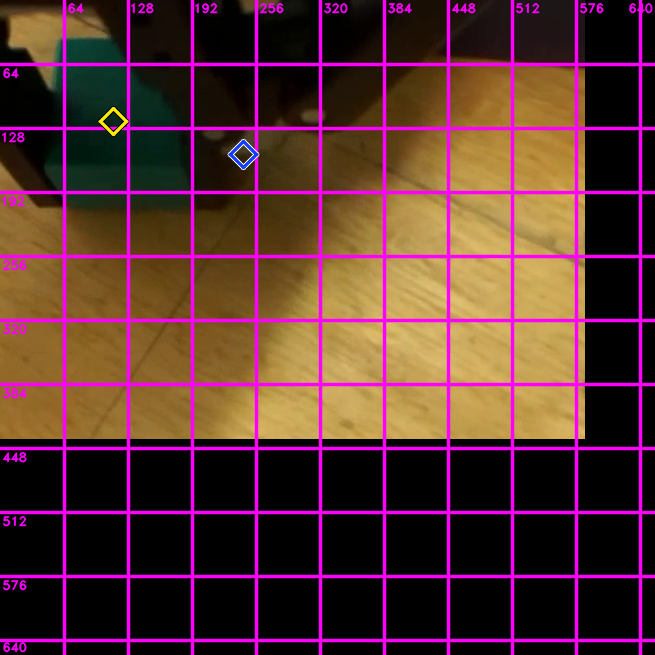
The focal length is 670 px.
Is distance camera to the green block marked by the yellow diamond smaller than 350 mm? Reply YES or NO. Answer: YES.
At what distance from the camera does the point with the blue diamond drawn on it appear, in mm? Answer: ~171 mm.
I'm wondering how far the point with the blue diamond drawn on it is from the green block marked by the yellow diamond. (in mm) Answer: ~37 mm.
